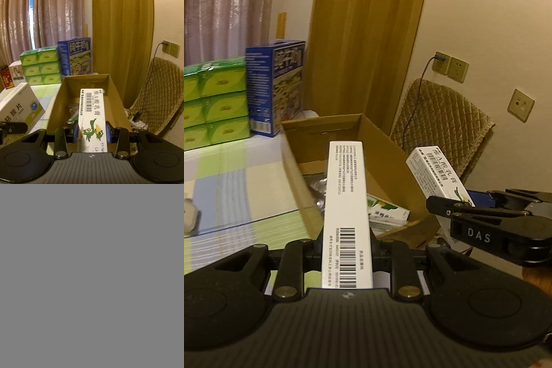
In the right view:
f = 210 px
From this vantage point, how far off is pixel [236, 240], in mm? 334mm.
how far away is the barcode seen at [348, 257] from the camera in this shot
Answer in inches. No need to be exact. 4in.
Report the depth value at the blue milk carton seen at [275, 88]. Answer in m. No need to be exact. 0.51m.
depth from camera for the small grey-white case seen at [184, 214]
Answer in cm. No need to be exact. 29cm.
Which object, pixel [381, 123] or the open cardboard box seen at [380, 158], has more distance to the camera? Pixel [381, 123].
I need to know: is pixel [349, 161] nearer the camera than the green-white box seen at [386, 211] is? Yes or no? Yes.
